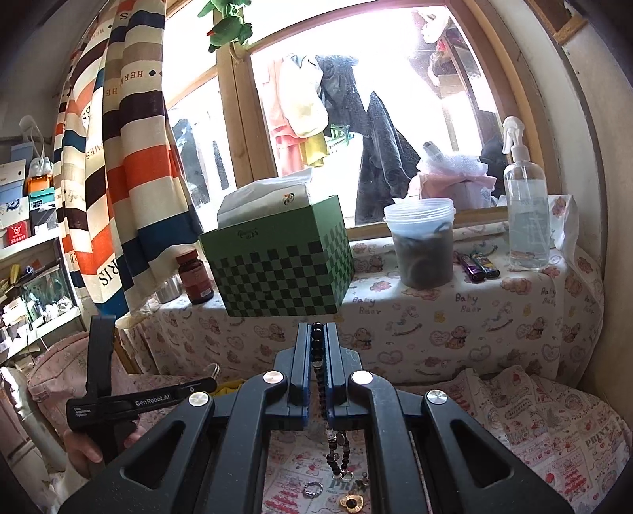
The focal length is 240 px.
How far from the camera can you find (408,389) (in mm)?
306

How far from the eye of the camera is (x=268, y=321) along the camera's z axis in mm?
359

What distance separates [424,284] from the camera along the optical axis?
11.44 inches

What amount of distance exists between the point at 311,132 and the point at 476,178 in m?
0.462

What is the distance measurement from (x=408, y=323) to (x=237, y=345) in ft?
0.958

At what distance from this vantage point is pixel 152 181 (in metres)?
0.344

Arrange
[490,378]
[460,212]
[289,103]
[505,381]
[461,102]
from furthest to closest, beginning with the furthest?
[461,102], [289,103], [460,212], [490,378], [505,381]

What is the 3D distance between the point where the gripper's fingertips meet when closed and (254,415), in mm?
75

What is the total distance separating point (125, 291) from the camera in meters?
0.377

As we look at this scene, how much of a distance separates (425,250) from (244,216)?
0.239 m

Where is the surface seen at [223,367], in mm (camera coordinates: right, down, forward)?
(-194, 211, 450)

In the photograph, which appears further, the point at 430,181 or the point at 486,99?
the point at 486,99

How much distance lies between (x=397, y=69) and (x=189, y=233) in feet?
2.908

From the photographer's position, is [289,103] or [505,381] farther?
[289,103]

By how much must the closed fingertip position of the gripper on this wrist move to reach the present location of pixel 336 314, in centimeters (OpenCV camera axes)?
(2.4, 2.6, 18.9)

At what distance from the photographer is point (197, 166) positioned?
0.769 meters

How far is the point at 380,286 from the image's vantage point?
1.095ft

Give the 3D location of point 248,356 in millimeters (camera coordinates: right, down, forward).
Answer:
(-124, 163, 409)

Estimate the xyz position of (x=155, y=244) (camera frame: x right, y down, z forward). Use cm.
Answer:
(-30.0, -4.2, 37.8)

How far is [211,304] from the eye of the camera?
417 mm

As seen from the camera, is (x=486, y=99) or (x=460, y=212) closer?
(x=460, y=212)

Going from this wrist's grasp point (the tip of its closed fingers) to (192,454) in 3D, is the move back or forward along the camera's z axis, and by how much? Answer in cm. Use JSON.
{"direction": "back", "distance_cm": 9.0}

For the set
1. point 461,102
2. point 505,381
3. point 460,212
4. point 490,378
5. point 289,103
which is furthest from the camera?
point 461,102

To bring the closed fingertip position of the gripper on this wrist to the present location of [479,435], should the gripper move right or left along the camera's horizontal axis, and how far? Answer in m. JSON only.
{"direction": "right", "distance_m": 0.043}

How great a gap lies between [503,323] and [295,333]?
30.0cm

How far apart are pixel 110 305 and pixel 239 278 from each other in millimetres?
452

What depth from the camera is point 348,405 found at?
6.7cm
